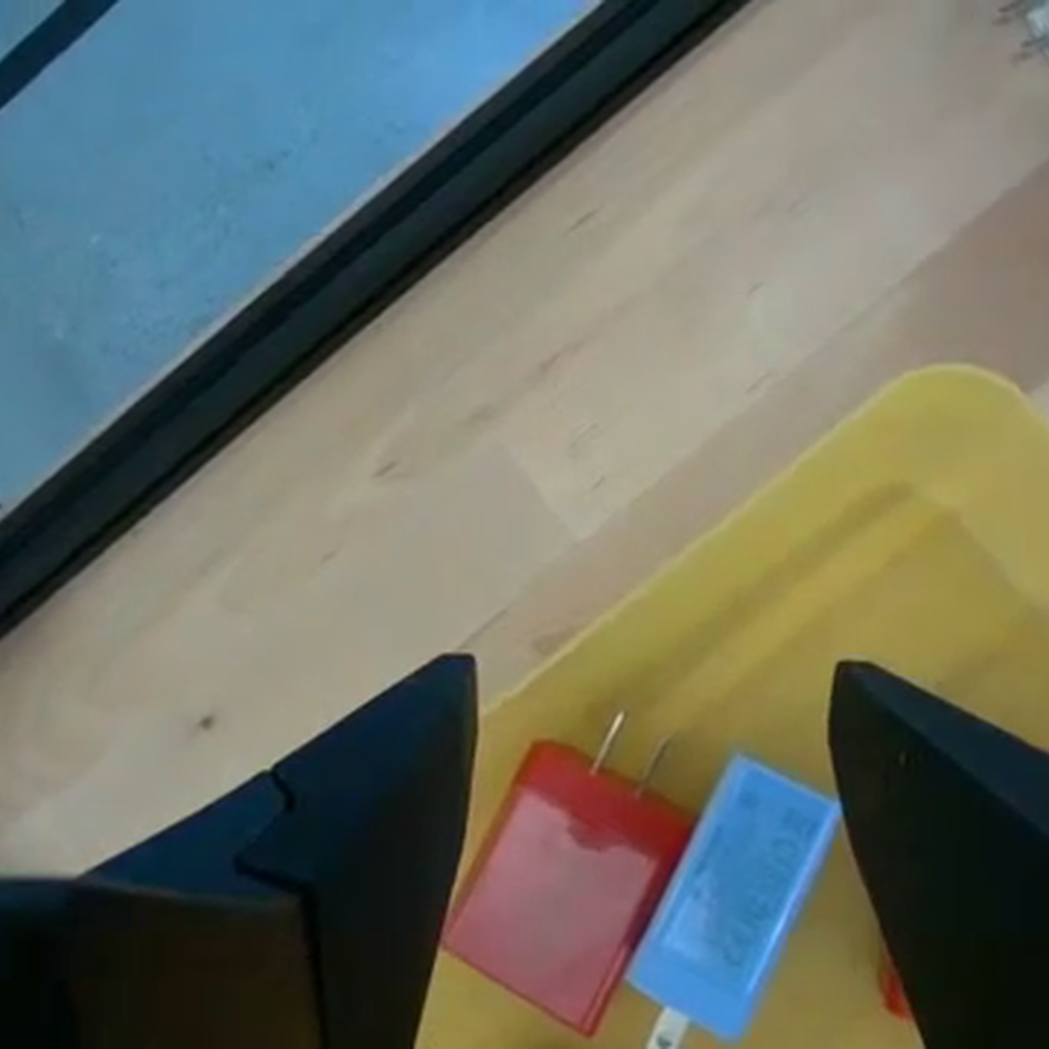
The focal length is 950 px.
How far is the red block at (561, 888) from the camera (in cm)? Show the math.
True size ≈ 5.7 cm
Opposite edges: (511, 993), (617, 776)
Apparent size = sqrt((617 - 511)^2 + (993 - 776)^2) = 242 px
Depth = focal length * true size / apparent size = 950 * 5.7 / 242 = 22.4 cm
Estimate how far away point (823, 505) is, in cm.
25.8
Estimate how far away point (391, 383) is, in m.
0.291
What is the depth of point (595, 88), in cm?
28.3
